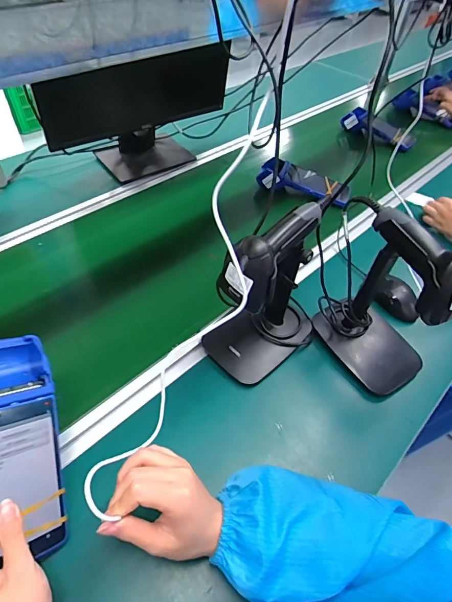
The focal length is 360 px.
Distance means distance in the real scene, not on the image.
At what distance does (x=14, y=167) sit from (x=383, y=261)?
84.5 centimetres

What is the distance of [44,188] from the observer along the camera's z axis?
88.2 cm

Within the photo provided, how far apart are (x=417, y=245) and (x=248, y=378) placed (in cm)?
29.1

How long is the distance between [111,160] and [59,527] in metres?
0.835

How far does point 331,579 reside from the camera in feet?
1.176

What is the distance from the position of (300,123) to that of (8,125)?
1.247m

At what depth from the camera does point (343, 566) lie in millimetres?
361

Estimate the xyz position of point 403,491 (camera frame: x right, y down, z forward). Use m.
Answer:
(0.743, 0.799, 1.524)

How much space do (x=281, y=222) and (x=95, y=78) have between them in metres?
0.634

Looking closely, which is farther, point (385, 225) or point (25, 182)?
point (25, 182)

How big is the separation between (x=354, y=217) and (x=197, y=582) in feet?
2.410

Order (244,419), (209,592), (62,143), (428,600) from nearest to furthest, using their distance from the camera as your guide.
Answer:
(428,600) < (209,592) < (244,419) < (62,143)

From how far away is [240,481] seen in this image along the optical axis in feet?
1.369

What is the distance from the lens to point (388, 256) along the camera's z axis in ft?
1.614

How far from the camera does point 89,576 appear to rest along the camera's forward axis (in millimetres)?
386

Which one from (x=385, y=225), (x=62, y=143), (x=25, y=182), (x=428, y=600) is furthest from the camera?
(x=25, y=182)

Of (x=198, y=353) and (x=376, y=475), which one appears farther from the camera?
(x=198, y=353)

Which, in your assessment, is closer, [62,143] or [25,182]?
[62,143]

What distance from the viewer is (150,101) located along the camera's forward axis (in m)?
0.944

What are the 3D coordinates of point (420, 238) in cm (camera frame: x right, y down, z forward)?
(23.5, -7.5, 44.1)

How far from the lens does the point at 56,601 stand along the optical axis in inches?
14.42

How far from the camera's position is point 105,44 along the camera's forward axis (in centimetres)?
40.7

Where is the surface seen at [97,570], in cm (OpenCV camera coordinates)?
(-13.8, 28.9, 39.0)
